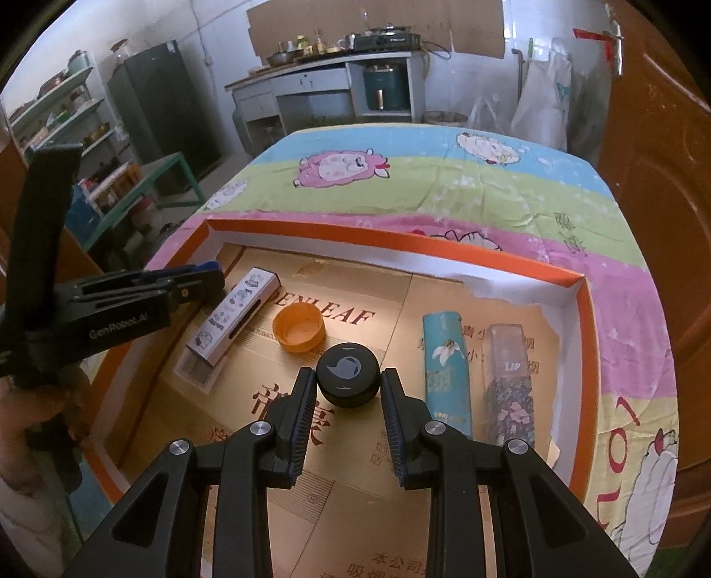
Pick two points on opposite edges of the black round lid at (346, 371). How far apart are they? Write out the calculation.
True size ≈ 3.0 cm
Edges: (336, 345), (360, 405)
Size in the image = √((360 − 336)² + (405 − 345)²) = 65 px
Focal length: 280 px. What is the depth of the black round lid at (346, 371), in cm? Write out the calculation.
Distance from the camera = focal length × true size ÷ size in the image = 280 × 3.0 ÷ 65 = 12.9 cm
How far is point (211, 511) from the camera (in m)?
0.10
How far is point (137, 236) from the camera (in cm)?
154.9
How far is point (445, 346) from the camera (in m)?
0.13
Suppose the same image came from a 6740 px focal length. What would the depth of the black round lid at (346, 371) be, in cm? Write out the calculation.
Distance from the camera = focal length × true size ÷ size in the image = 6740 × 3.0 ÷ 65 = 311.1 cm
